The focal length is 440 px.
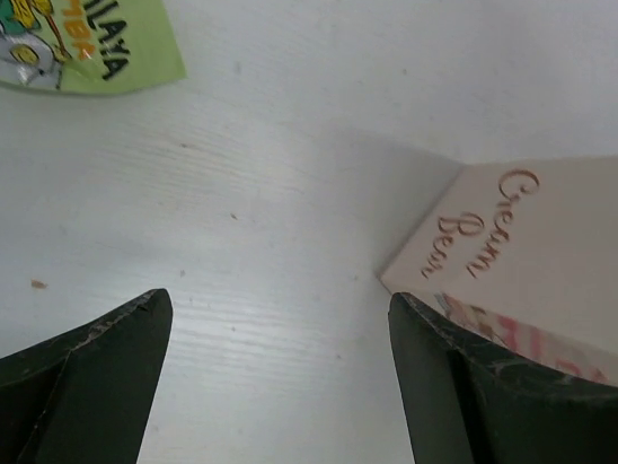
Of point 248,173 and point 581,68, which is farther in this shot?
point 581,68

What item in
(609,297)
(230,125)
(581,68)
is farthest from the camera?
(581,68)

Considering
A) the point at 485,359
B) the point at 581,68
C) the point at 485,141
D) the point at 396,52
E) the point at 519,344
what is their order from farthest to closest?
the point at 581,68, the point at 485,141, the point at 396,52, the point at 519,344, the point at 485,359

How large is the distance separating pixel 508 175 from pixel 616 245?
9.5cm

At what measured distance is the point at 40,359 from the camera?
0.276ft

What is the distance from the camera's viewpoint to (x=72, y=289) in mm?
221

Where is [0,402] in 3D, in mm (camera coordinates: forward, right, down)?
(63, -46, 26)

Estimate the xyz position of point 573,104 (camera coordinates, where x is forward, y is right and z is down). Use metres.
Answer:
(0.373, 0.217, -0.104)

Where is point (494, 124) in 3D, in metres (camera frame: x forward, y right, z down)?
(0.336, 0.138, -0.079)

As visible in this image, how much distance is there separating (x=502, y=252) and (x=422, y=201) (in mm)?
79

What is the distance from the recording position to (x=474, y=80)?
12.67 inches

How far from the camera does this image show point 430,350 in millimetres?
103

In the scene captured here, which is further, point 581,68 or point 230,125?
point 581,68

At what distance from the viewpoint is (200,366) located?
25.6cm

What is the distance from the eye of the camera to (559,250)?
224 mm

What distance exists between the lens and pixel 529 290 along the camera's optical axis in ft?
0.718

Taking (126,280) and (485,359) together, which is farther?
(126,280)

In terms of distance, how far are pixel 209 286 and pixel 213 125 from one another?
90 millimetres

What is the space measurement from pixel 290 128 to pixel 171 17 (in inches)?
3.33

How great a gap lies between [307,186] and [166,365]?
5.26 inches

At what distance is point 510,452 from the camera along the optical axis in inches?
2.54

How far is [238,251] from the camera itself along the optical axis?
0.258 metres

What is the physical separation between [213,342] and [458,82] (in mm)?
240
